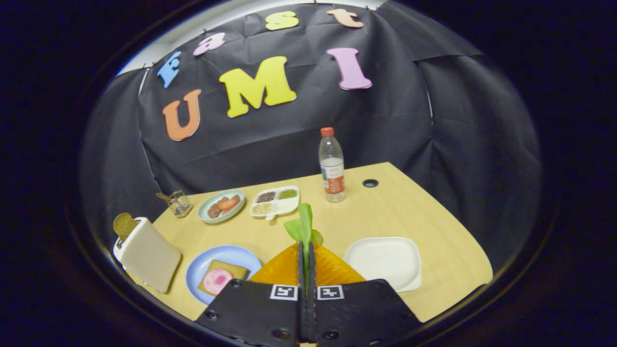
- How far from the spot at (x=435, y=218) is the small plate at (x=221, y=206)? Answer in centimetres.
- Approximately 67.0 centimetres.
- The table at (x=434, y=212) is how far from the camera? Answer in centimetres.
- Approximately 29.7 centimetres.
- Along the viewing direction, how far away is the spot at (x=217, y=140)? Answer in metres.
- Approximately 0.679 metres.
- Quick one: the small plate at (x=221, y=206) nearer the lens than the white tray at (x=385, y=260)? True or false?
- False.
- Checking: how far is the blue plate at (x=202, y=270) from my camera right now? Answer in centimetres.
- Approximately 22.0 centimetres.
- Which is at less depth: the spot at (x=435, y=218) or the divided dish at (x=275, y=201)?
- The spot at (x=435, y=218).
